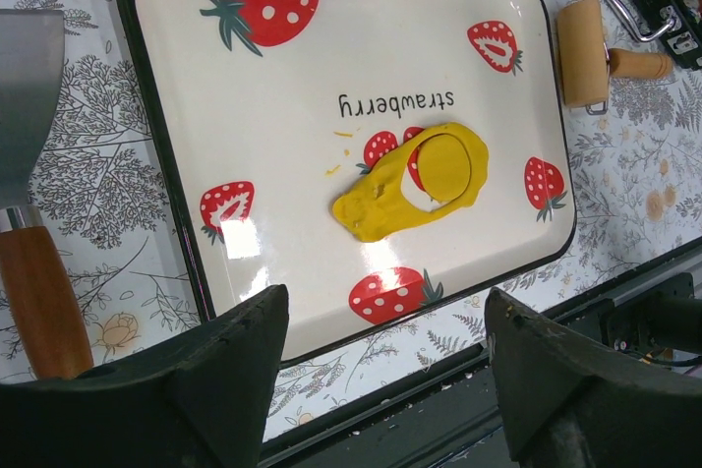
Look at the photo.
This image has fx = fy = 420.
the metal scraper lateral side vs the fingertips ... left
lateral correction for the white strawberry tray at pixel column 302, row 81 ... left
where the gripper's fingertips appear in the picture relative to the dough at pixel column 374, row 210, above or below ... below
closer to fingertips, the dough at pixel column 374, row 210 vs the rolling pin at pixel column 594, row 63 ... the dough
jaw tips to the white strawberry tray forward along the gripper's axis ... 19 cm
